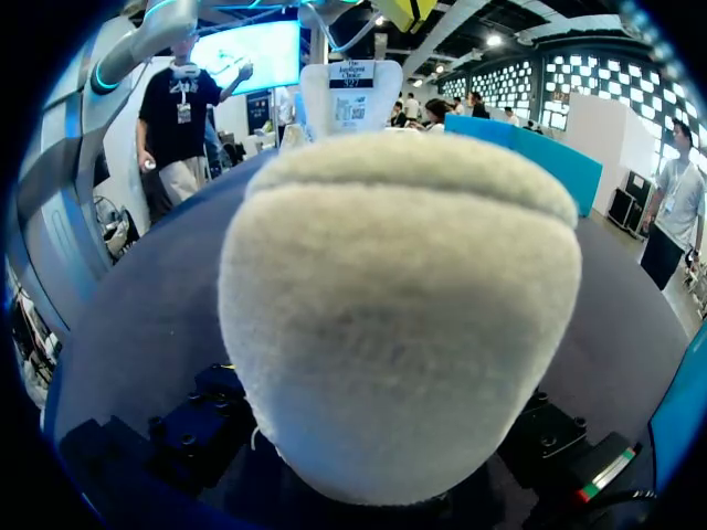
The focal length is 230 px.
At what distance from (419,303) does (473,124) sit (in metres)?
0.537

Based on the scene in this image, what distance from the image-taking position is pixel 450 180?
0.036m

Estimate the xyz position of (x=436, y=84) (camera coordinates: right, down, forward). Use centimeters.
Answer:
(165.5, -456.2, 412.6)

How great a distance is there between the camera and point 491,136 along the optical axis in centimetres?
34.2

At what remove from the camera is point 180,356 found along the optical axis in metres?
0.118

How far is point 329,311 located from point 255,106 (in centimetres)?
514.1

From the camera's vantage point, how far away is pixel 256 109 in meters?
3.372

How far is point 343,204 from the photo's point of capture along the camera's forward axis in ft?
0.117

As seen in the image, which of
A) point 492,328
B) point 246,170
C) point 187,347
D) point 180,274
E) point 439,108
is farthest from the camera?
point 439,108

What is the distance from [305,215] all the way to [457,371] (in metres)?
0.037

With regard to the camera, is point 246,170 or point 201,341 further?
point 246,170

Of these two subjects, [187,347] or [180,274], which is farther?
[180,274]

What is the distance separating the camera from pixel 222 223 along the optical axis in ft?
0.893

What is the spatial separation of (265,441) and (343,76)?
22.1 centimetres

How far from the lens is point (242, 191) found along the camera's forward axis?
374 millimetres

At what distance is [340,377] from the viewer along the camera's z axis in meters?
0.037

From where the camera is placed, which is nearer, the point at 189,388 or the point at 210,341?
the point at 189,388

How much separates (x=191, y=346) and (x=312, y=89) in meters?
0.196

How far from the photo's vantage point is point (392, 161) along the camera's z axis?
0.036 meters

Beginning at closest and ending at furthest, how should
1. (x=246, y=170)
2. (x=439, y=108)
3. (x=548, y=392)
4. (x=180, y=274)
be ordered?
1. (x=548, y=392)
2. (x=180, y=274)
3. (x=246, y=170)
4. (x=439, y=108)

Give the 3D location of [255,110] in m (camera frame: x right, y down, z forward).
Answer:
(-2.236, -3.177, 3.383)

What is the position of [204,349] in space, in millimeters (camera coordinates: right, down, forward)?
(-114, 54, 126)

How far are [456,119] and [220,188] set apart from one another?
1.957 ft
